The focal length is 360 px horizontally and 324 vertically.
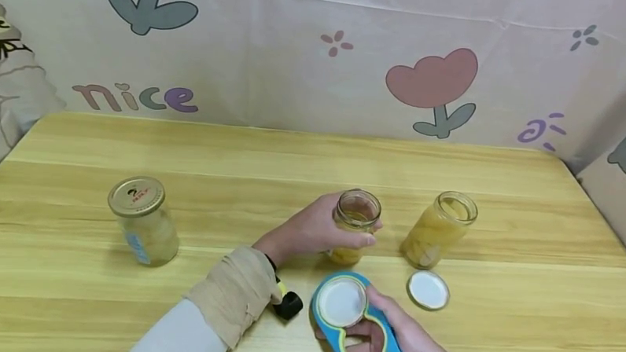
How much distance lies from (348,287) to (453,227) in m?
0.151

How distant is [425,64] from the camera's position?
56.0 cm

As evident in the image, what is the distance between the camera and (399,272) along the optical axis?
0.531 m

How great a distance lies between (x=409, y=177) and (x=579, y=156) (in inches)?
14.53

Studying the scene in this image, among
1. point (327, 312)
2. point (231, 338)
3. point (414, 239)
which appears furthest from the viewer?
point (414, 239)

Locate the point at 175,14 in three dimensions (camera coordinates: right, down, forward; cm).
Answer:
(-18.8, -24.4, 47.1)

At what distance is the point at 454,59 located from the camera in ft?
1.823

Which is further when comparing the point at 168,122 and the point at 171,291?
the point at 168,122

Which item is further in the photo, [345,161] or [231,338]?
[345,161]

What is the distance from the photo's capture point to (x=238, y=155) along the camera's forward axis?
641 mm

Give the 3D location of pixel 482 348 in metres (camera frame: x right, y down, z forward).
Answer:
(0.209, 0.236, 0.484)

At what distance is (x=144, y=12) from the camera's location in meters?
0.471

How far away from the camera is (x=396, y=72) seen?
569 millimetres

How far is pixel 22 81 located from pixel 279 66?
0.407m

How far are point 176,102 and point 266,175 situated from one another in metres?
0.216

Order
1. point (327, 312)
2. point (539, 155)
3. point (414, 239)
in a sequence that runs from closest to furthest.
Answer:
point (327, 312)
point (414, 239)
point (539, 155)

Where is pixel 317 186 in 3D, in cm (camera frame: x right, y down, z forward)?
(0.8, 1.9, 61.6)

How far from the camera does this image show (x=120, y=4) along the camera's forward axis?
1.509 feet

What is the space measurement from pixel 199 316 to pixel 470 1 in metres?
0.537

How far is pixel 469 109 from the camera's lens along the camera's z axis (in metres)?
0.663

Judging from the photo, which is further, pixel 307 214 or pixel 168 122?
pixel 168 122

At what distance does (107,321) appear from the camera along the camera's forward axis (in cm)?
43.7

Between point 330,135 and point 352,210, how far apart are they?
0.255m
